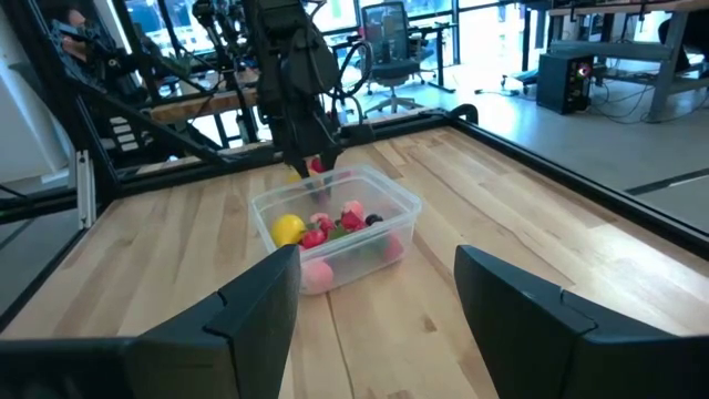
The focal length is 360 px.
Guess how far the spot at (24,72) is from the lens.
62.3 centimeters
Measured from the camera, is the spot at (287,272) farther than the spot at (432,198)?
no
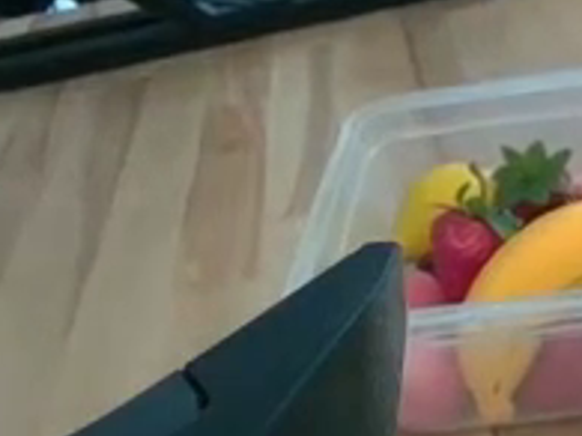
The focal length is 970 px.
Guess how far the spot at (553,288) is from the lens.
33.1 centimeters
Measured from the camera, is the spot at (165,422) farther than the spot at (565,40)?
no
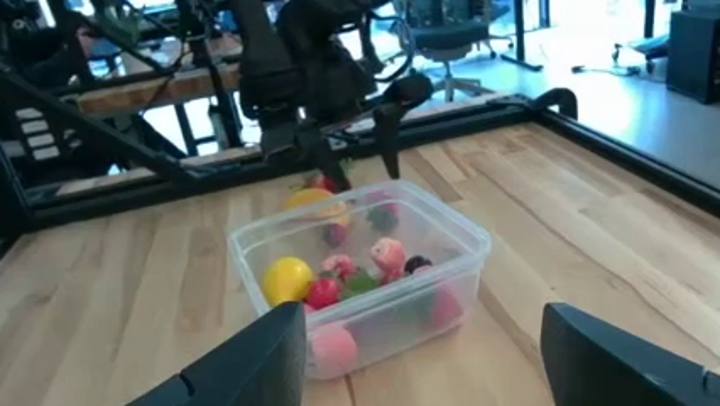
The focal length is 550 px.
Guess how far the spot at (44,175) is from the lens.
147.1 centimeters
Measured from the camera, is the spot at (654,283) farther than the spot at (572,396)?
yes
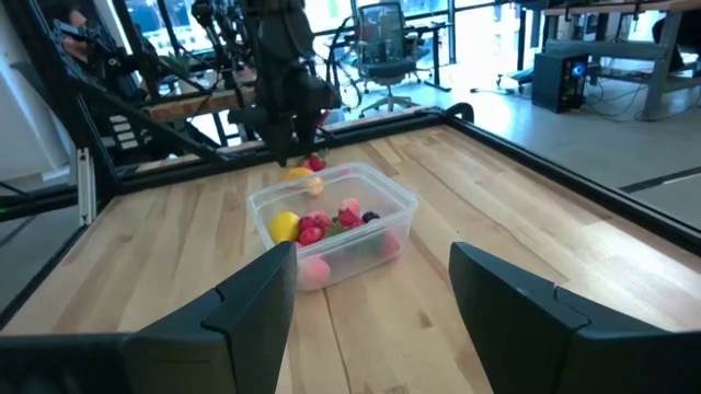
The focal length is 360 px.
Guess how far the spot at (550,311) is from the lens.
6.5 centimeters
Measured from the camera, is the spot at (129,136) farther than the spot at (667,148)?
no
